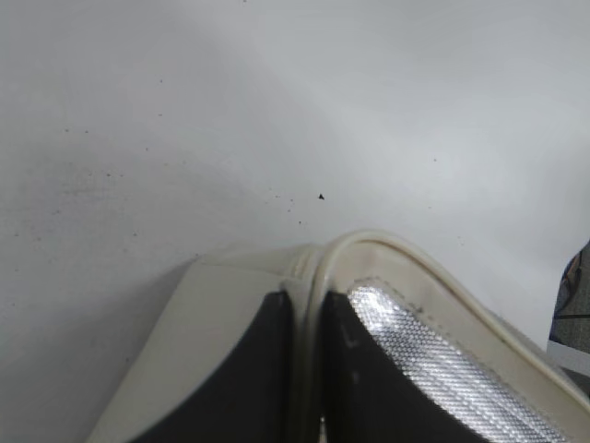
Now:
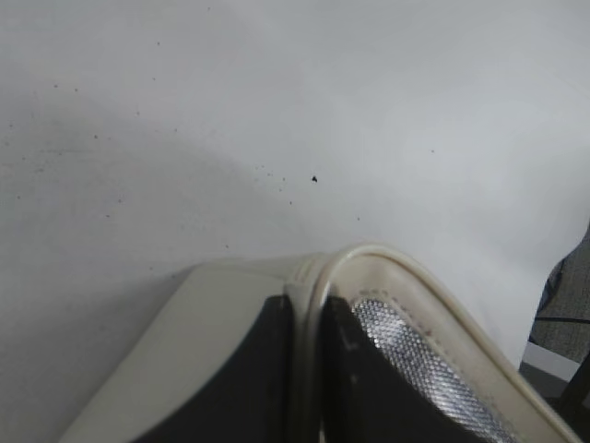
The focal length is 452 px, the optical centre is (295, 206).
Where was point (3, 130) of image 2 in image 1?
[20, 176]
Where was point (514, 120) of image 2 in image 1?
[512, 121]
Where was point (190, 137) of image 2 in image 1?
[197, 166]
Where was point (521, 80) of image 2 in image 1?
[515, 82]
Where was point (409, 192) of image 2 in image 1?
[415, 201]
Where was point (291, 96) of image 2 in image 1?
[291, 118]
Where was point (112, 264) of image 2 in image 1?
[132, 295]
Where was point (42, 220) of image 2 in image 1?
[62, 258]
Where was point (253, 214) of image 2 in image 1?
[264, 235]
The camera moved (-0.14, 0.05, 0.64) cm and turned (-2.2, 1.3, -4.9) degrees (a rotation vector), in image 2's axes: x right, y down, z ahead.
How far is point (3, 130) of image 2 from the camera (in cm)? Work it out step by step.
In image 1: (20, 176)
Lens distortion: small
Without the rotation = (20, 176) rotated by (2.2, -1.3, 4.9) degrees = (9, 134)
Shift in x = 9 − 3 = 6 px, too small to triangulate
Estimated depth ≈ 21.1 cm
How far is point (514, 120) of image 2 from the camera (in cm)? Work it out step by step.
In image 1: (512, 121)
Lens distortion: small
Without the rotation = (512, 121) rotated by (2.2, -1.3, 4.9) degrees = (508, 122)
Shift in x = 508 − 514 = -6 px, too small to triangulate
Estimated depth ≈ 33.3 cm
